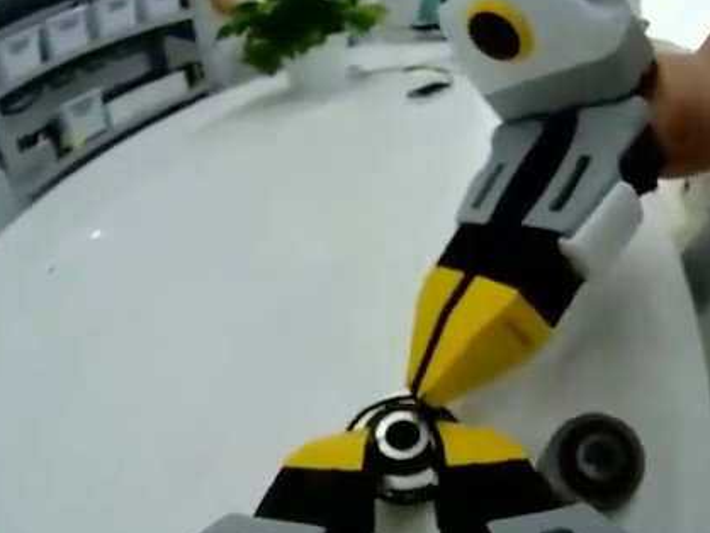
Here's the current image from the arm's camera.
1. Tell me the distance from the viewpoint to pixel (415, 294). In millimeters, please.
About 202 millimeters from the camera.
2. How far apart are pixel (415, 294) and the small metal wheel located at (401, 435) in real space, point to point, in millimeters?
About 93 millimeters, straight-line.
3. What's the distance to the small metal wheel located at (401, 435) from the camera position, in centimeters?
I'd say 12.4 centimeters.
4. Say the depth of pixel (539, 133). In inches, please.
Estimated at 5.2 inches.
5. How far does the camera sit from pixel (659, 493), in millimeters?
Depth: 84 millimeters.
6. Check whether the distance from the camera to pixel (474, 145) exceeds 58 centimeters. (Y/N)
N
